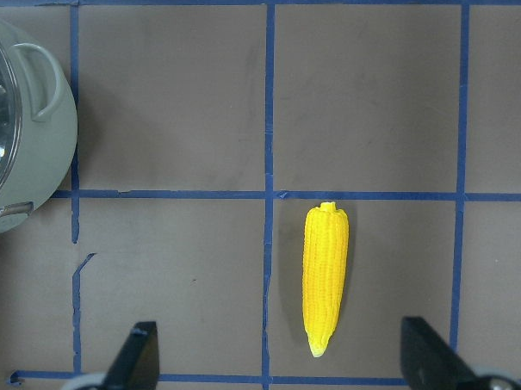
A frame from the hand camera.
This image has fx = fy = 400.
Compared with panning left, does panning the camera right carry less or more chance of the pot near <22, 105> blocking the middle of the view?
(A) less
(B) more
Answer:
A
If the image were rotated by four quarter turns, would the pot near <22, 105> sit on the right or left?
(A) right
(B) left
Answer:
B
